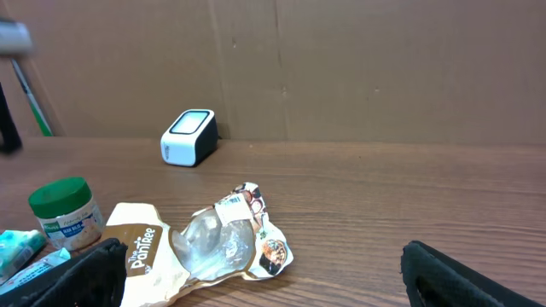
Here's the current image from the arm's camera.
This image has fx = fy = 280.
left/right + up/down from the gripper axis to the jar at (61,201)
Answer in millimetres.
268 millimetres to the left / 131 millimetres down
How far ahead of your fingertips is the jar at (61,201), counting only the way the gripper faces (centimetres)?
Around 21.8 centimetres
